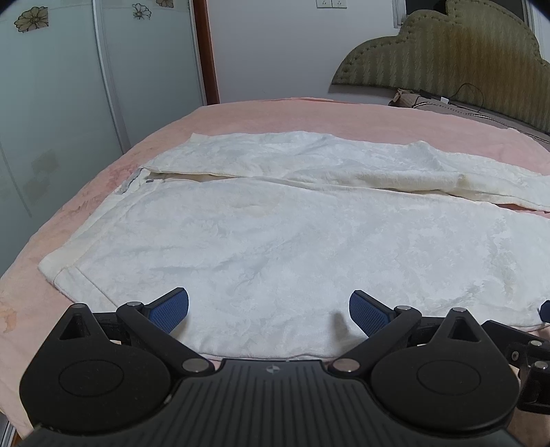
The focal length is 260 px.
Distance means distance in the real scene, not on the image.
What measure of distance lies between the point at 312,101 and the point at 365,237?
591 mm

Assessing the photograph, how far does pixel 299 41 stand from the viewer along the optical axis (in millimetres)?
1235

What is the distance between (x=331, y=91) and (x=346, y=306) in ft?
5.076

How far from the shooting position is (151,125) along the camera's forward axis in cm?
105.8

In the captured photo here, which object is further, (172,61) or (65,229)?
(172,61)

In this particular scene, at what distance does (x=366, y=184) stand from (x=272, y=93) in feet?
4.857

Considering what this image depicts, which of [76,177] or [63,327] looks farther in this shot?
[76,177]

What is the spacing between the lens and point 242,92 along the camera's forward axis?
154.4 centimetres

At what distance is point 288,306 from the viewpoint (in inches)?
7.11

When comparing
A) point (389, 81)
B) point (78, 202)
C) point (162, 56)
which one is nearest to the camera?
point (78, 202)

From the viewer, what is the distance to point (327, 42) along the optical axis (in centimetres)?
118.8

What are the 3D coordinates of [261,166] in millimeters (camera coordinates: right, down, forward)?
(-13, -85, 321)

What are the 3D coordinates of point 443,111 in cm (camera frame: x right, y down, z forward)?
(82.6, -58.3, 92.9)

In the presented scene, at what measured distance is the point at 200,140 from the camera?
0.456 metres

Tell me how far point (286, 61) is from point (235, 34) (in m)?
0.399

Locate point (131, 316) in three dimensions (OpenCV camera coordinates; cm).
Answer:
(-5.4, 3.2, 8.5)

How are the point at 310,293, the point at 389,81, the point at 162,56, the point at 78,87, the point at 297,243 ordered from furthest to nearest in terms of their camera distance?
1. the point at 389,81
2. the point at 162,56
3. the point at 78,87
4. the point at 297,243
5. the point at 310,293

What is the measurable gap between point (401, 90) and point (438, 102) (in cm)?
23.5

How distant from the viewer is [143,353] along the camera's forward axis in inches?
2.39

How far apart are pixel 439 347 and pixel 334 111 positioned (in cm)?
64.2

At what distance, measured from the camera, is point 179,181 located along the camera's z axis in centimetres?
34.0

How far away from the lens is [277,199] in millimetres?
288
